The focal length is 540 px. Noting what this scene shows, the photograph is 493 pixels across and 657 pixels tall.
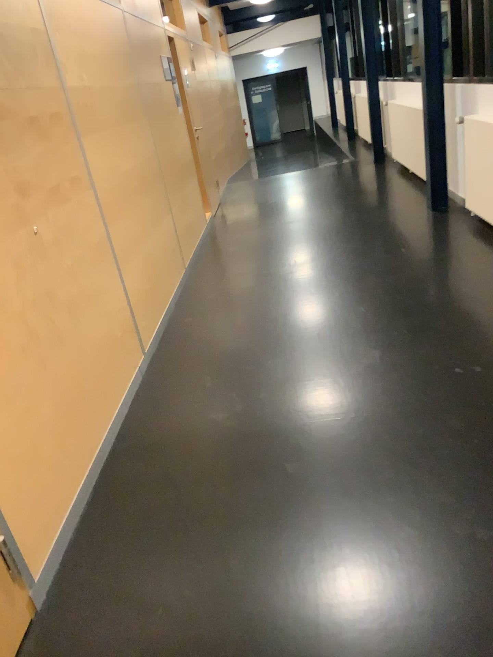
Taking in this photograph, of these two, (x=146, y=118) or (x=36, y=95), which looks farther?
(x=146, y=118)

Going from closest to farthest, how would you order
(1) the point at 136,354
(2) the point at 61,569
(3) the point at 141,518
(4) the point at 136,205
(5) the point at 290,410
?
(2) the point at 61,569
(3) the point at 141,518
(5) the point at 290,410
(1) the point at 136,354
(4) the point at 136,205

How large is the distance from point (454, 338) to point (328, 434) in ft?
3.18

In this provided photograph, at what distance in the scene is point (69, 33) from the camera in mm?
2770

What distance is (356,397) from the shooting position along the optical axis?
2500 millimetres

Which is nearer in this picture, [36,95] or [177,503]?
[177,503]

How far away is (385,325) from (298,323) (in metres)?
0.54

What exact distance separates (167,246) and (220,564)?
9.22ft

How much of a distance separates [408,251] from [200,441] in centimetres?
250

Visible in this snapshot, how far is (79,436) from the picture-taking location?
87.0 inches

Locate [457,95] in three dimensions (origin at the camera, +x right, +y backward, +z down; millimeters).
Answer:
(1747, -4484, -1868)

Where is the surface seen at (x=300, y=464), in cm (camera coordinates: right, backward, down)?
(22, -215, 57)

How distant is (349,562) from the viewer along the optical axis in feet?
5.51

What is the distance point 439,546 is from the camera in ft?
5.47

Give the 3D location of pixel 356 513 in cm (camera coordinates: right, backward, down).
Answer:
(38, -186, 66)

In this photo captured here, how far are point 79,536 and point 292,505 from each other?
799 millimetres

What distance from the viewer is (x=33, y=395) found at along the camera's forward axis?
1.89m

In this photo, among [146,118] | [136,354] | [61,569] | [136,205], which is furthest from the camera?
[146,118]

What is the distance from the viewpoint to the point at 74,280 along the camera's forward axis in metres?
2.38

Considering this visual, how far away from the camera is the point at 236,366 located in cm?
300

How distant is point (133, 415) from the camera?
8.96ft

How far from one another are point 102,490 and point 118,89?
2.51 m

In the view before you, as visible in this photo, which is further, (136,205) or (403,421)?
(136,205)
